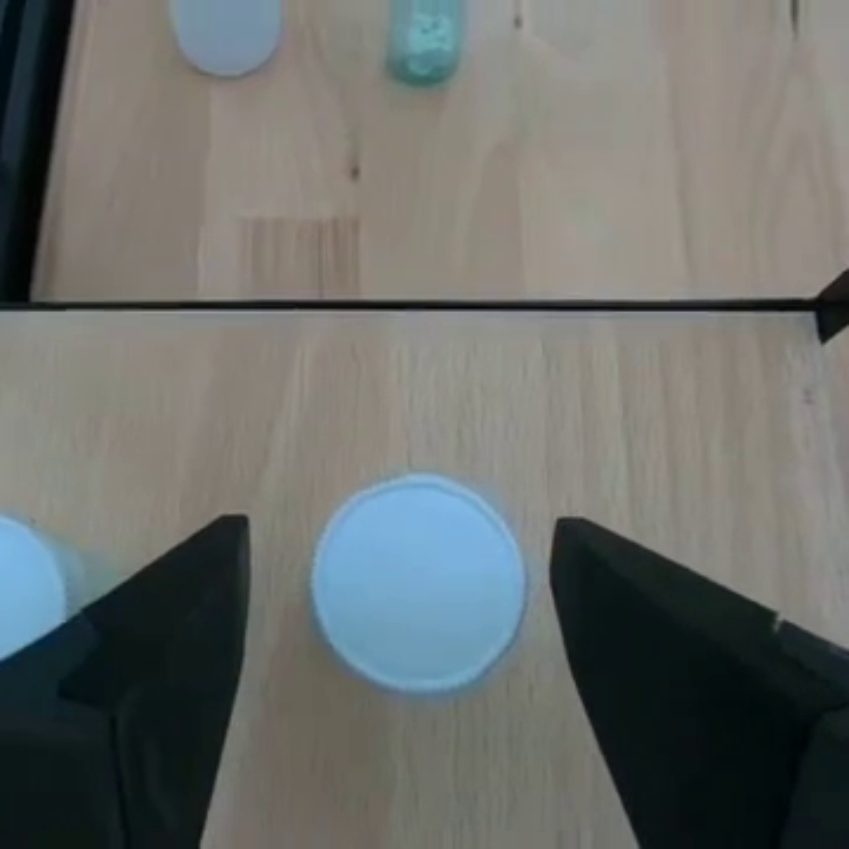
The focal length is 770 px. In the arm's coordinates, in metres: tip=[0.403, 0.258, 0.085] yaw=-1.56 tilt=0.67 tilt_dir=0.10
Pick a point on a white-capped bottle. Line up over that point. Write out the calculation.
White-capped bottle: pixel (418, 581)
Spot straight below the gripper: (401, 552)
Error right in the image ≈ 0.001 m
Error up in the image ≈ -0.006 m
Image right, in the arm's axes = (cos(yaw), sin(yaw)) = (cos(-1.56), sin(-1.56)) = (0.011, -1.000)
Image up, in the arm's axes = (-sin(yaw), cos(yaw)) = (1.000, 0.011)
Move = error right * image right + error up * image up = 0.001 * (0.011, -1.000) + (-0.006) * (1.000, 0.011) = (-0.006, -0.001) m
New position = tip + move = (0.403, 0.258) + (-0.006, -0.001) = (0.397, 0.257) m
Length of the move = sqrt((-0.006)^2 + (-0.001)^2) = 0.006 m
Lined up already (within 0.02 m)? 0.006 < 0.02, so yes
